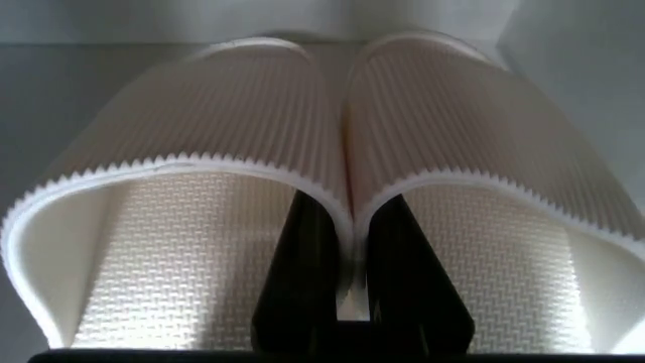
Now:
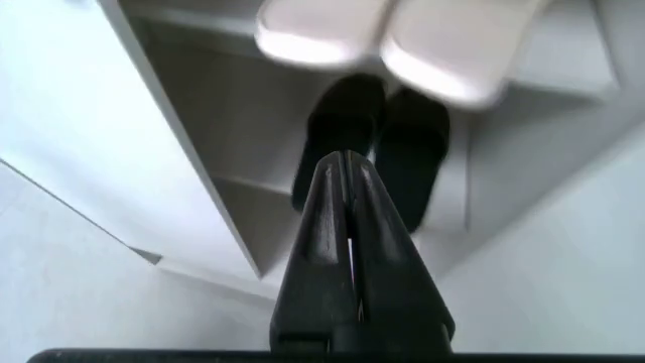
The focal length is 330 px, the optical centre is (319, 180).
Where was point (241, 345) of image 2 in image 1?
out of view
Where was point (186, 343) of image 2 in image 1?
out of view
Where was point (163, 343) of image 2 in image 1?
out of view
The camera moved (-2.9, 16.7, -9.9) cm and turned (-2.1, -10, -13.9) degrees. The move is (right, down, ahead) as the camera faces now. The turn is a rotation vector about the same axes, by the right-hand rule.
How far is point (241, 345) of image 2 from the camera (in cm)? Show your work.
Same point in image 1: out of view, so can't triangulate
Depth ≈ 62.8 cm
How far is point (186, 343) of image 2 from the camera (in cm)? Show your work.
Same point in image 1: out of view, so can't triangulate
Depth ≈ 63.3 cm
